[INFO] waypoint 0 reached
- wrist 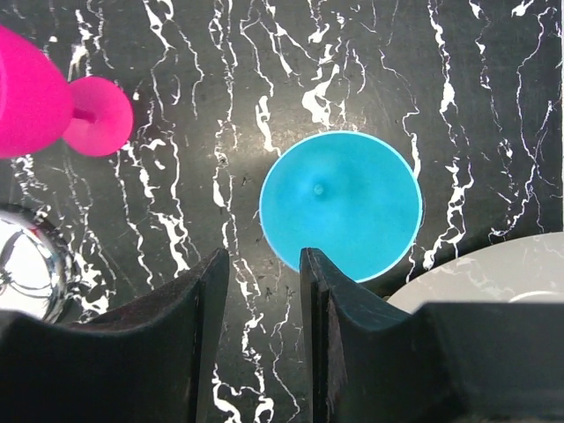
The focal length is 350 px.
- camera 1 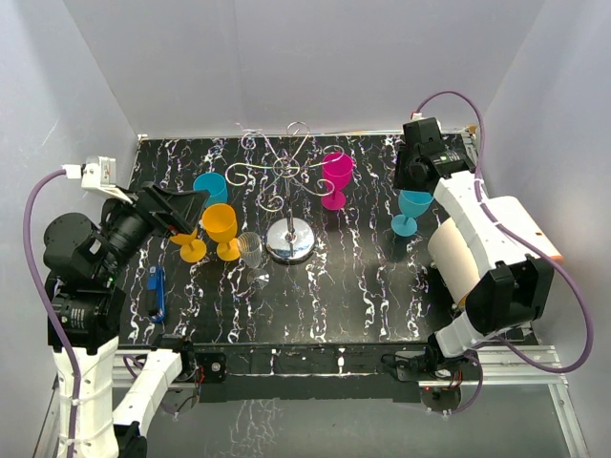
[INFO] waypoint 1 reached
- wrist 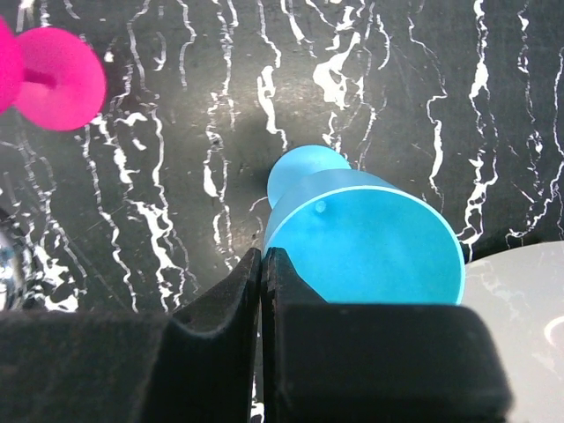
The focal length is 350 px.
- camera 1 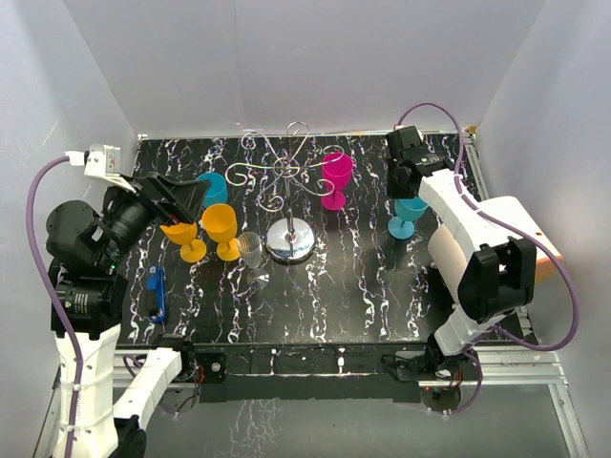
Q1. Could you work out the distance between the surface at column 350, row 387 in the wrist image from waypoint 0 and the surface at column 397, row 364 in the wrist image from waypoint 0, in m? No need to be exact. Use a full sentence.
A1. The estimated distance from the surface at column 397, row 364 in the wrist image from waypoint 0 to the surface at column 350, row 387 in the wrist image from waypoint 0 is 0.02 m.

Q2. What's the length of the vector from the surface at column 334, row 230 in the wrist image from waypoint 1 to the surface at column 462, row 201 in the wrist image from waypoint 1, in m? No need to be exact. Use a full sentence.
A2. Taking depth into account, the surface at column 334, row 230 in the wrist image from waypoint 1 and the surface at column 462, row 201 in the wrist image from waypoint 1 are 0.17 m apart.

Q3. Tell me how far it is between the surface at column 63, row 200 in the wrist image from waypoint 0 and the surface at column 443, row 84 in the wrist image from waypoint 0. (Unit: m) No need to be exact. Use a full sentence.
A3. The estimated distance from the surface at column 443, row 84 in the wrist image from waypoint 0 to the surface at column 63, row 200 in the wrist image from waypoint 0 is 0.39 m.

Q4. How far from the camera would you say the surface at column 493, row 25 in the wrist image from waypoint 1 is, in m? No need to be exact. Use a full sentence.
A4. Measured from the camera, the surface at column 493, row 25 in the wrist image from waypoint 1 is 0.28 m away.

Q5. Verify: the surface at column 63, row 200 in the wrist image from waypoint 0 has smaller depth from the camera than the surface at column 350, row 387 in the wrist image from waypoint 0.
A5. No

